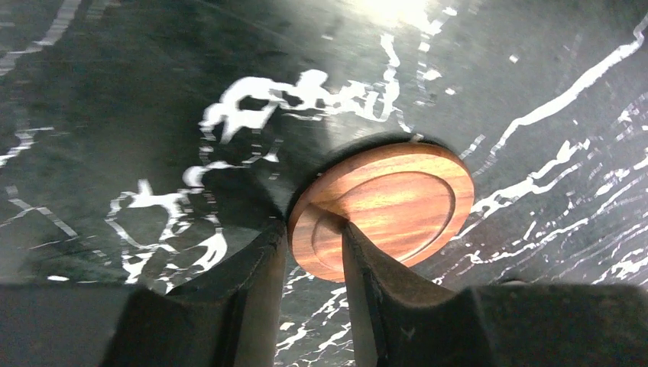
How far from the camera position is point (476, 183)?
0.16 metres

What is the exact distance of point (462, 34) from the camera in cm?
10.5

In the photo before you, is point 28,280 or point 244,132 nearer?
point 244,132

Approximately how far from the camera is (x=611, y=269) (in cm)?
27.9

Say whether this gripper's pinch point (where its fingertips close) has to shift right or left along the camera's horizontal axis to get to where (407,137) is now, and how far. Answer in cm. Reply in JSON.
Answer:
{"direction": "right", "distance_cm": 3.7}

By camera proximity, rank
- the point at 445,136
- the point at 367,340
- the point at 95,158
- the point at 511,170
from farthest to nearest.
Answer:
1. the point at 511,170
2. the point at 445,136
3. the point at 95,158
4. the point at 367,340

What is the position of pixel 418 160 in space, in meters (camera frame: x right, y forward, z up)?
(0.040, 0.130, 0.011)

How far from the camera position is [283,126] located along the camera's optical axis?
11.4cm

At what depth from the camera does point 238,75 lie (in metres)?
0.10

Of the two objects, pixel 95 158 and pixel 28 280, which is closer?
pixel 95 158

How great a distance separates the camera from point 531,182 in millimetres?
168

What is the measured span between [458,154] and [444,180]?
0.01 meters

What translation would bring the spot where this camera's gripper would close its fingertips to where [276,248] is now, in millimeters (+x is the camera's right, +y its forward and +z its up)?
(-12, -38, -3)

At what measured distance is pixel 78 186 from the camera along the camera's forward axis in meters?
0.11

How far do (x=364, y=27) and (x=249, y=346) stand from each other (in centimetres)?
9.0

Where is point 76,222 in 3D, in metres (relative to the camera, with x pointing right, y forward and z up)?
(-0.090, 0.122, -0.013)

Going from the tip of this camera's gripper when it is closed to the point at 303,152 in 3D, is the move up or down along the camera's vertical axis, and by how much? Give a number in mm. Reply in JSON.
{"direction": "up", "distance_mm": 30}

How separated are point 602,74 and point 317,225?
12.9cm

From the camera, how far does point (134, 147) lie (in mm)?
107

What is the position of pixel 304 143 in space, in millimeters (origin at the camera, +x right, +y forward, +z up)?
(-5, 121, 16)

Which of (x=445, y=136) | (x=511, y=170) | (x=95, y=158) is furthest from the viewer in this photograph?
(x=511, y=170)

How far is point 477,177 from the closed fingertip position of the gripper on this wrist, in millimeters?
81

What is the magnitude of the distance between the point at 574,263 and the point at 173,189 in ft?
0.94

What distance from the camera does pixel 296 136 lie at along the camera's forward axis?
11.8 cm

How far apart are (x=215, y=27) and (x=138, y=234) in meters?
0.09

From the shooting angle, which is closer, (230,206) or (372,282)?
(372,282)
